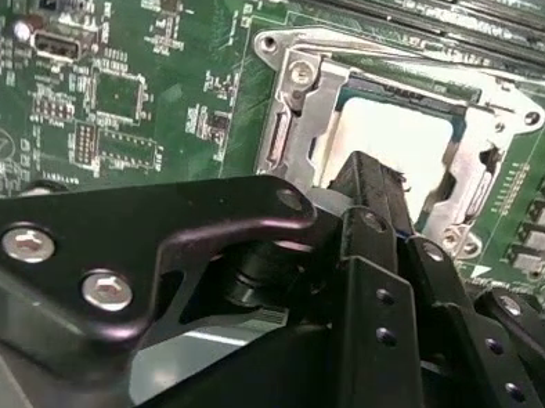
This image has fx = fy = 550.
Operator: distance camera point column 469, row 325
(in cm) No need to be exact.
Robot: 9
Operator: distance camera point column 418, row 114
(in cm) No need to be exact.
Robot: 18
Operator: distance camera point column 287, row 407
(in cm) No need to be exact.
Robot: 7
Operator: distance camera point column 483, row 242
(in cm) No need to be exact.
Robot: 21
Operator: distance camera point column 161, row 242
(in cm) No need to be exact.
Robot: 9
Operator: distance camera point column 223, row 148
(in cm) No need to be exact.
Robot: 20
